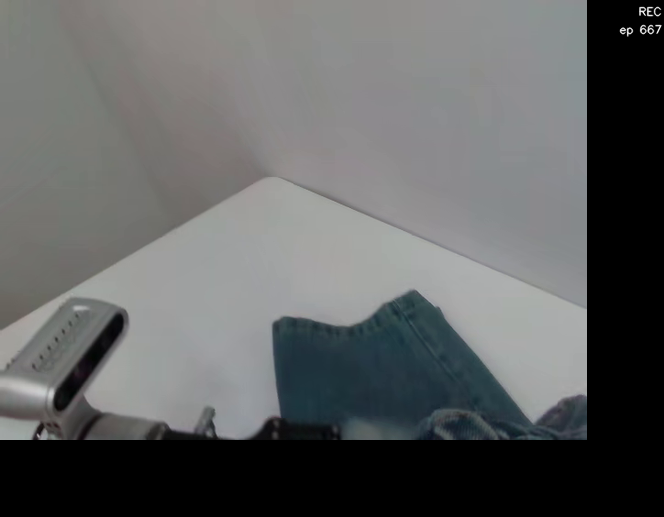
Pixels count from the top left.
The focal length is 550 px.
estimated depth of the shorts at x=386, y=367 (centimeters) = 52.6
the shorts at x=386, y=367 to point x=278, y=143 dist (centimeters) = 41.2
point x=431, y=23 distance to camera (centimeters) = 45.4
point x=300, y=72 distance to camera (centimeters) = 66.3
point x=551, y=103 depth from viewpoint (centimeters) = 41.3
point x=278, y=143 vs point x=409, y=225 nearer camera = point x=409, y=225
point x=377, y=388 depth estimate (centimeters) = 50.9
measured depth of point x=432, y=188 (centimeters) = 59.6
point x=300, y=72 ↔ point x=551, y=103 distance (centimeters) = 32.4
